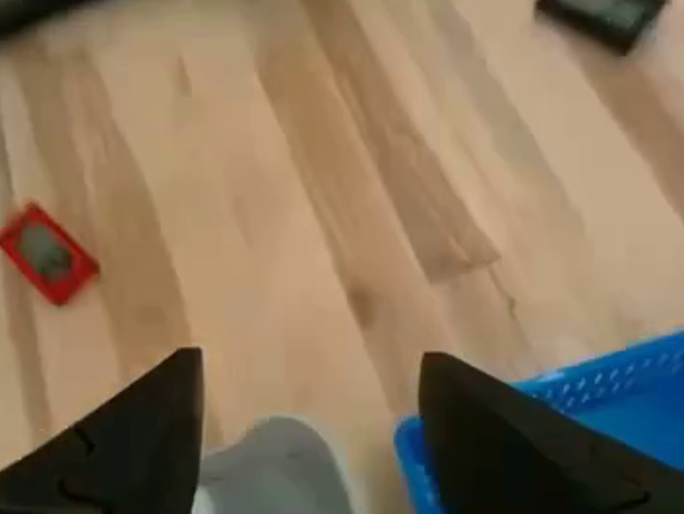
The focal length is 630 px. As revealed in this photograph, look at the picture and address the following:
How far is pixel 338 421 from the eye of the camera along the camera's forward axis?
0.323m

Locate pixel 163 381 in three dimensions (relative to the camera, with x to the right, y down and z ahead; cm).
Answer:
(-2.6, 1.8, 8.7)

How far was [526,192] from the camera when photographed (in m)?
0.364

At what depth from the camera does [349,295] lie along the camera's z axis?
1.143ft

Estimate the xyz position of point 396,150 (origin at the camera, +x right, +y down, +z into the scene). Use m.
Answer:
(0.030, -0.063, 0.381)

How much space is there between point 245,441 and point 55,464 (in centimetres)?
21.2

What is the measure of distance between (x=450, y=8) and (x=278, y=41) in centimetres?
11.2

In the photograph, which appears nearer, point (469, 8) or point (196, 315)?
point (196, 315)

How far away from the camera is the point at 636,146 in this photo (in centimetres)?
37.0

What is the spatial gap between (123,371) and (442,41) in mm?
280

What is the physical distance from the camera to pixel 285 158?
38.5 centimetres

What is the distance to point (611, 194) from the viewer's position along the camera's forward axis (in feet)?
1.182

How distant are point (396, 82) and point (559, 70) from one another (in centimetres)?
9.4

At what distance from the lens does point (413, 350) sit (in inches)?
13.17

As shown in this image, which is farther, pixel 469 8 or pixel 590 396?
pixel 469 8

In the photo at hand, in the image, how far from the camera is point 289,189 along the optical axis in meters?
0.377

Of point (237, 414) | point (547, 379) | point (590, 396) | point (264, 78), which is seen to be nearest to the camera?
point (547, 379)

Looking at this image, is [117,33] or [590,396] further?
[117,33]

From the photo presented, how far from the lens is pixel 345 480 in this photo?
0.772ft

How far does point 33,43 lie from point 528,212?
0.364 metres

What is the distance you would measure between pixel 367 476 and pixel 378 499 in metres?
0.012

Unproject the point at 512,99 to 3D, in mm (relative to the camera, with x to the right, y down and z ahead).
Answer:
(98, -92, 387)

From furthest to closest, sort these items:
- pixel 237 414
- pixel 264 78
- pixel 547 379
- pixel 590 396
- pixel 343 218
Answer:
1. pixel 264 78
2. pixel 343 218
3. pixel 237 414
4. pixel 590 396
5. pixel 547 379
